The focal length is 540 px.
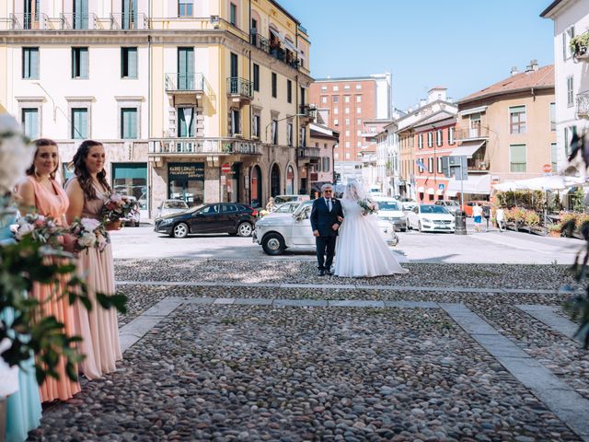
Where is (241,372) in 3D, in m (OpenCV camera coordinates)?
(-0.49, 1.40, 5.02)

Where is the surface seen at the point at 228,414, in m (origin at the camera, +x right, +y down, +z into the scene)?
(-0.49, 1.44, 4.02)

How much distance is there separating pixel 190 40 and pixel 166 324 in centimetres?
3012

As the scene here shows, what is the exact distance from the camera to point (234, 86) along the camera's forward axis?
35.5 metres

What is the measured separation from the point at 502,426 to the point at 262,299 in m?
5.30

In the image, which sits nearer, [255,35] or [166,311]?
[166,311]

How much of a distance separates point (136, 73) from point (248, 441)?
33584 mm

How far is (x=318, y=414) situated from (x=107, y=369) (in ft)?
6.81

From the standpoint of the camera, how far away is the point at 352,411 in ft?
13.4

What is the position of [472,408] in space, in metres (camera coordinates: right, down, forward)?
(1.37, 1.44, 4.16)

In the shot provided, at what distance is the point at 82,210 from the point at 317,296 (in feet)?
16.5

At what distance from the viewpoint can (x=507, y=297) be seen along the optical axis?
9.15 metres

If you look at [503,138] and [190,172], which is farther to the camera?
[503,138]

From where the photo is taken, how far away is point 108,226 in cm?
495

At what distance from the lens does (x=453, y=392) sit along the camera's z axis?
178 inches

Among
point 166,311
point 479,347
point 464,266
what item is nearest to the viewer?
point 479,347

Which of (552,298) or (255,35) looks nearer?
(552,298)

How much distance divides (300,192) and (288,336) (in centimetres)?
4288

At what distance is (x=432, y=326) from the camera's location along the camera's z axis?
700 cm

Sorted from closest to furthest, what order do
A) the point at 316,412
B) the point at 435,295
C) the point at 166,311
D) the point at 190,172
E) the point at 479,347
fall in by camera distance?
the point at 316,412
the point at 479,347
the point at 166,311
the point at 435,295
the point at 190,172

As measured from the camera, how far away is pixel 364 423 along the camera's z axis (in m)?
3.88

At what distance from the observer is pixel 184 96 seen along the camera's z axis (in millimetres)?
33938

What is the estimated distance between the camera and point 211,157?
33500 millimetres
